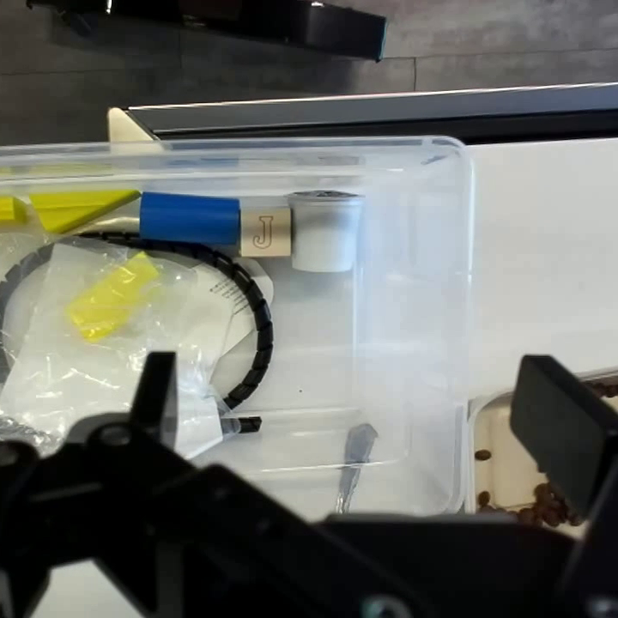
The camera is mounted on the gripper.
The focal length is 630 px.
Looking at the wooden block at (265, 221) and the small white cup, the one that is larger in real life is the small white cup.
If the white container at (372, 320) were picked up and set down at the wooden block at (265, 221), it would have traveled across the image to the left.
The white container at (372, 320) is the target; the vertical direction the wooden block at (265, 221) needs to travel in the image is down.
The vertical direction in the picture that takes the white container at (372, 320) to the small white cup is up.
